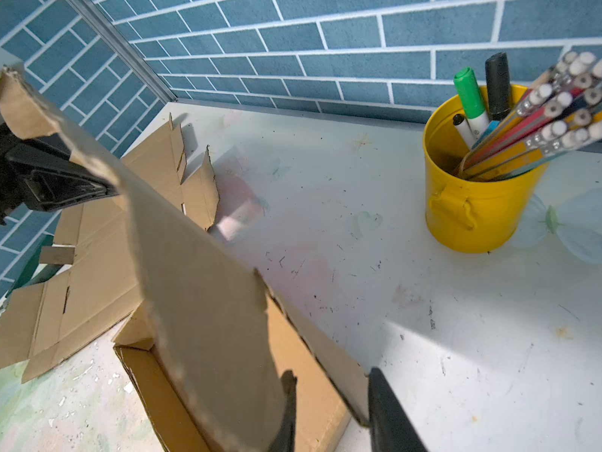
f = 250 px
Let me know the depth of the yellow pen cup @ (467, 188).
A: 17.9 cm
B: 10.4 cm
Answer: A: 17.9 cm
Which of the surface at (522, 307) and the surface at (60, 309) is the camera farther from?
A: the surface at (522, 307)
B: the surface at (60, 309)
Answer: B: the surface at (60, 309)
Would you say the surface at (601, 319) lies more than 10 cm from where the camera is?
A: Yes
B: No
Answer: A: Yes
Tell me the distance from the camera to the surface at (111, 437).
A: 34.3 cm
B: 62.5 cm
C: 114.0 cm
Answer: A: 34.3 cm
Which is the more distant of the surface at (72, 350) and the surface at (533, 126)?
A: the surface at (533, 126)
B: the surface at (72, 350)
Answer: B: the surface at (72, 350)
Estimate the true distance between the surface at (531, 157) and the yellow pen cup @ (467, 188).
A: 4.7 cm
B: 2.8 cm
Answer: A: 4.7 cm
